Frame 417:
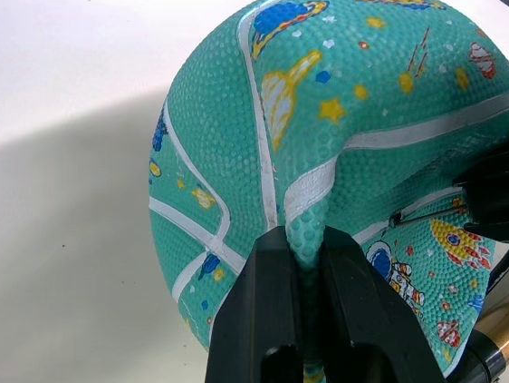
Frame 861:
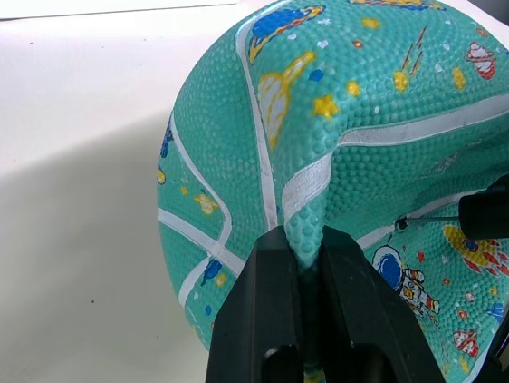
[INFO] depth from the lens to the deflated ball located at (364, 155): 10 cm
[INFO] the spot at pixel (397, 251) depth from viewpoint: 15 cm
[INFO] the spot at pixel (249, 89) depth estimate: 10 cm
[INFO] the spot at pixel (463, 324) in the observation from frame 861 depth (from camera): 15 cm
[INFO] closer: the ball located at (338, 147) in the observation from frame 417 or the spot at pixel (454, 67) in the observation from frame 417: the ball located at (338, 147) in the observation from frame 417
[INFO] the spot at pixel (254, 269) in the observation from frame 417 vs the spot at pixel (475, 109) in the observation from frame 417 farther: the spot at pixel (475, 109) in the observation from frame 417
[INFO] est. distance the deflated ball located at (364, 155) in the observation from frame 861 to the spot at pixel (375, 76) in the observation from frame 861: 2 cm
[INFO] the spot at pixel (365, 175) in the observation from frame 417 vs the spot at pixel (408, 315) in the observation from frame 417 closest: the spot at pixel (408, 315) in the observation from frame 417
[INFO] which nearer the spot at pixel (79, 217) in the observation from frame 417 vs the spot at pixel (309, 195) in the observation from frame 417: the spot at pixel (309, 195) in the observation from frame 417
